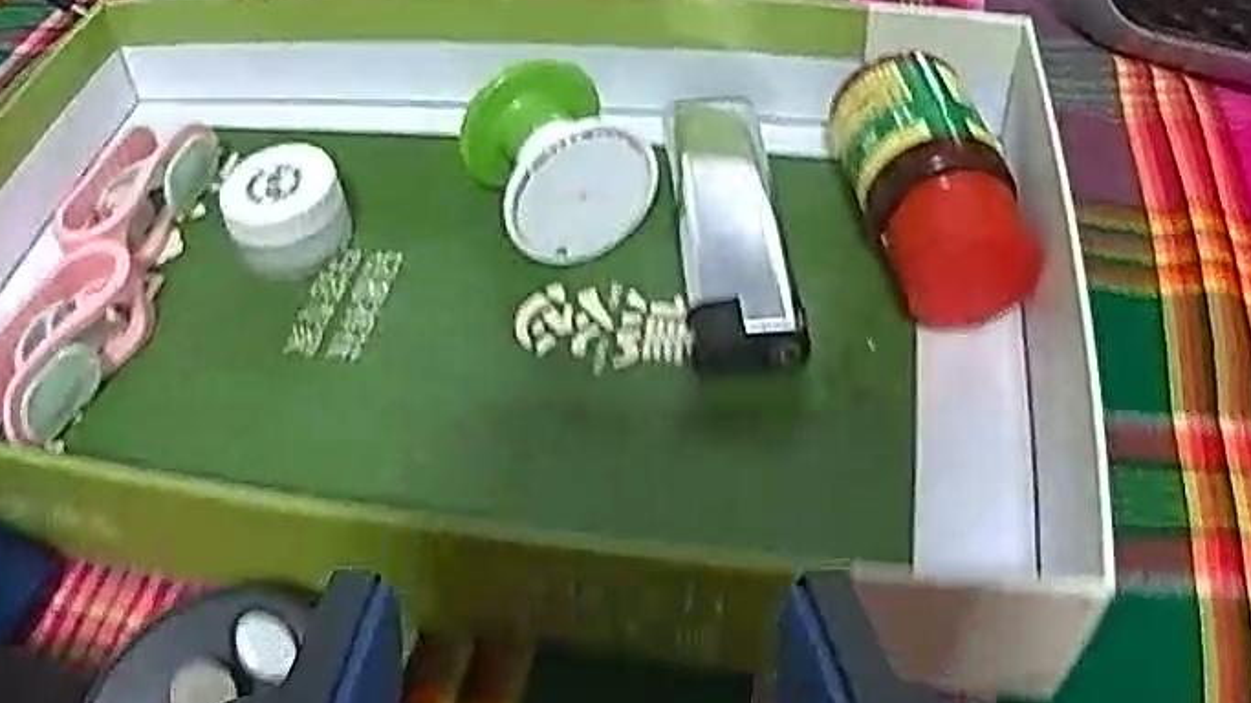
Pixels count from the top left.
Query: check: width of the white jar at (286,211) < 7cm? Reply YES or NO.
Result: YES.
Query: please estimate depth for the white jar at (286,211)
[cm]
Result: 23cm.
